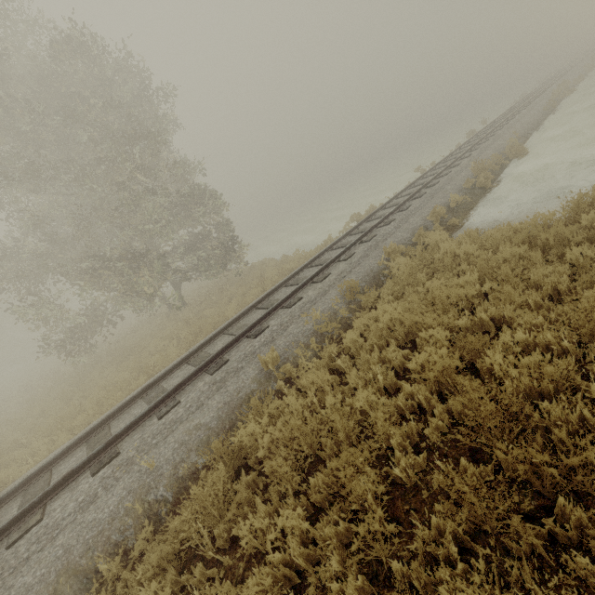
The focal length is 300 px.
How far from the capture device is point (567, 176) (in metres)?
9.45

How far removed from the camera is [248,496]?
13.4ft

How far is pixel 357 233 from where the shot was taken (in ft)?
41.2

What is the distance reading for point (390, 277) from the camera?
821 centimetres

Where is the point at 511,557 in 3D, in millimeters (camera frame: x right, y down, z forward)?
(1815, 2201, 2520)

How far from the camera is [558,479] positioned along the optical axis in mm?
2412

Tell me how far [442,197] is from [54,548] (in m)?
14.4

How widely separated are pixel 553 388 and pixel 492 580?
2.15 metres

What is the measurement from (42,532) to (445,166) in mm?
18769

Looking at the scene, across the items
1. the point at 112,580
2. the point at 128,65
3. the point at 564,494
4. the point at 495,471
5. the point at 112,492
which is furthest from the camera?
the point at 128,65

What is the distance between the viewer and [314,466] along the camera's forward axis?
169 inches

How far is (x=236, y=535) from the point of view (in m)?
3.72

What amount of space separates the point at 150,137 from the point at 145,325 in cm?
1163

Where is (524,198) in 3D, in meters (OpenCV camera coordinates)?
(7.18, -3.13, 9.39)

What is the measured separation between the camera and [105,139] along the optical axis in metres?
13.2

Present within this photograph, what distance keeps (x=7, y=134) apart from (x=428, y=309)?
58.2 feet

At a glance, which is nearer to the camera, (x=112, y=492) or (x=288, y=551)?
(x=288, y=551)

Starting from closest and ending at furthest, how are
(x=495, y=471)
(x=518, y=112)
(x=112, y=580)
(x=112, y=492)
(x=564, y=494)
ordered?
1. (x=564, y=494)
2. (x=495, y=471)
3. (x=112, y=580)
4. (x=112, y=492)
5. (x=518, y=112)

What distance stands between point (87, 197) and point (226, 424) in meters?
13.4

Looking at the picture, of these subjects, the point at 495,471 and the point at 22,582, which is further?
the point at 22,582

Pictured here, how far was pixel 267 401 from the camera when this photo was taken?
5250 mm

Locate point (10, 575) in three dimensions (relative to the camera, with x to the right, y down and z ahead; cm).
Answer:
(-435, 422, 451)

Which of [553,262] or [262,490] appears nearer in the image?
[262,490]
